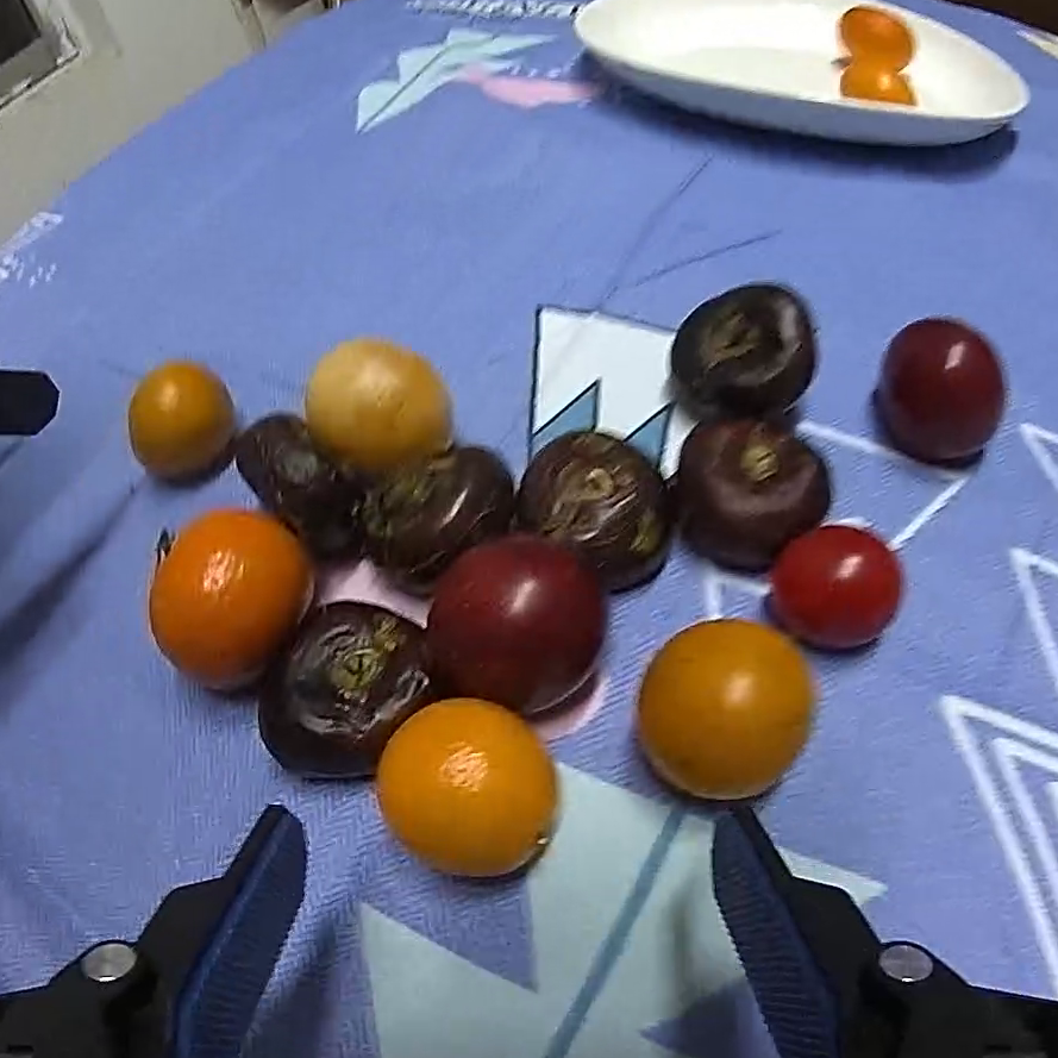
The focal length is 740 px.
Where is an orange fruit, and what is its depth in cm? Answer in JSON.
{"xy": [467, 789], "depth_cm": 13.4}
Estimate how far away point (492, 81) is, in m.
0.336
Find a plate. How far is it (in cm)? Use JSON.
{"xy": [722, 63], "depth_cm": 31.0}
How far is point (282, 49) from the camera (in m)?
0.447
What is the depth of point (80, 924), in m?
0.157
